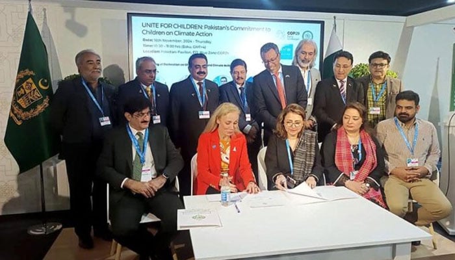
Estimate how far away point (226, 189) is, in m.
2.213
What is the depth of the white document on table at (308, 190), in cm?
240.8
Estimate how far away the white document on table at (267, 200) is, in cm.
227.7
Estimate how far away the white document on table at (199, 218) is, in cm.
194.3
